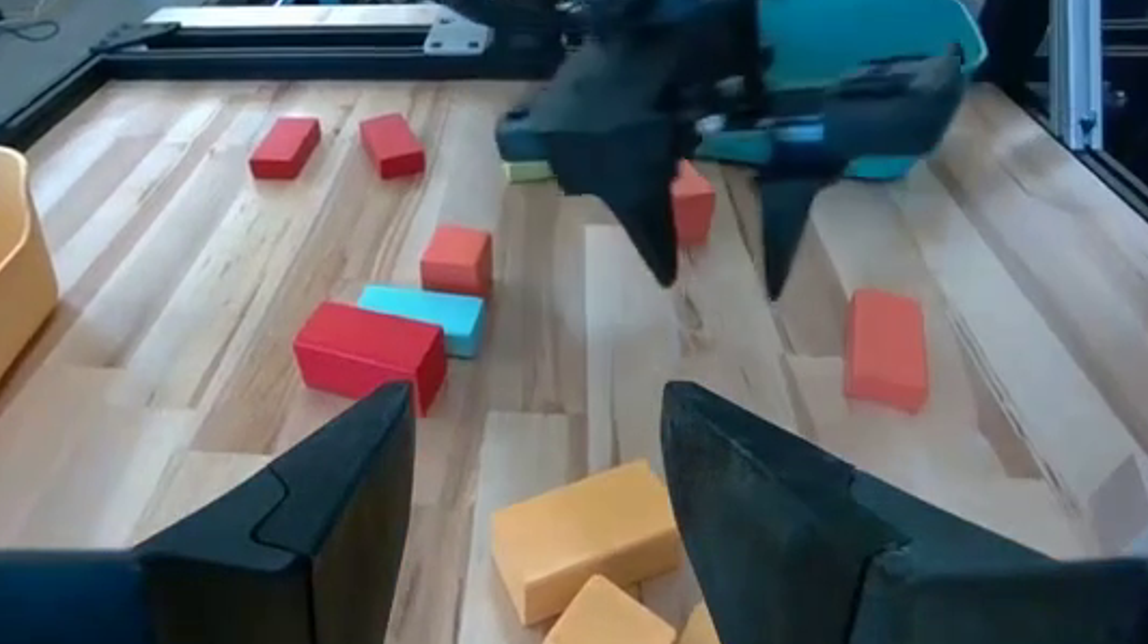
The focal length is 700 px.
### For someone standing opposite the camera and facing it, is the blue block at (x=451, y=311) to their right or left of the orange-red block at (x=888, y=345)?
right

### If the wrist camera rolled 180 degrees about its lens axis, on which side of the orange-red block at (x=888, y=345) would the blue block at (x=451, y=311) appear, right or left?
right

